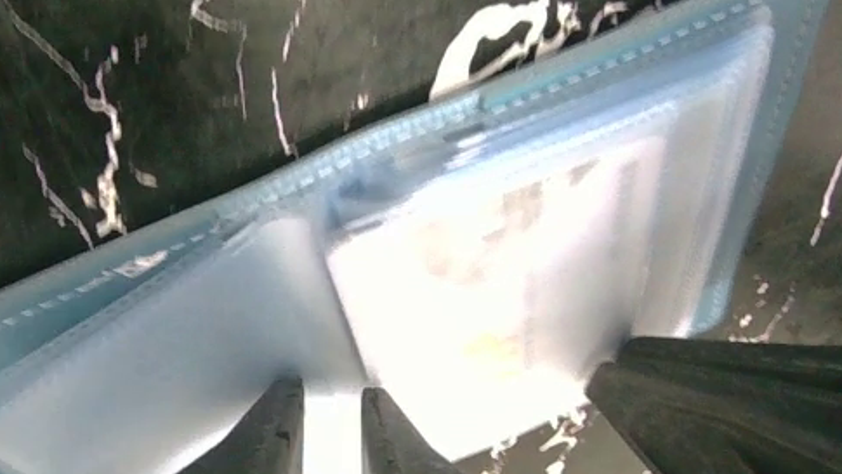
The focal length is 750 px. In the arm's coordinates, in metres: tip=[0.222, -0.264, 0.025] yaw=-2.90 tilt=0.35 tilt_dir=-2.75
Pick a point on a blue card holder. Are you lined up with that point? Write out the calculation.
Blue card holder: pixel (2, 363)
Spot straight below the gripper: (321, 387)
Error right in the image ≈ -0.053 m
Error up in the image ≈ 0.027 m
Image right, in the arm's axes = (cos(yaw), sin(yaw)) = (cos(-2.90), sin(-2.90)) = (-0.971, -0.239)
Image up, in the arm's axes = (-sin(yaw), cos(yaw)) = (0.239, -0.971)
Move = error right * image right + error up * image up = -0.053 * (-0.971, -0.239) + 0.027 * (0.239, -0.971) = (0.058, -0.014) m
Target = tip + move = (0.222, -0.264) + (0.058, -0.014) = (0.280, -0.278) m
Distance to move = sqrt(0.058^2 + (-0.014)^2) = 0.060 m
Lined up (within 0.02 m)? 0.060 >= 0.02, so no
